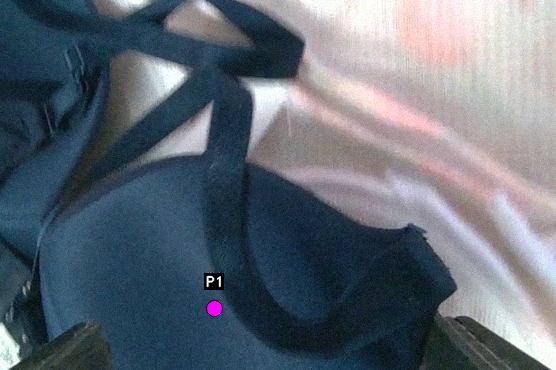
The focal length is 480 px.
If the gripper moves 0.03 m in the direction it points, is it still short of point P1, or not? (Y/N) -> Y.
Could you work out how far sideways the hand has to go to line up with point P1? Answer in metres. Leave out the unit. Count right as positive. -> -0.019
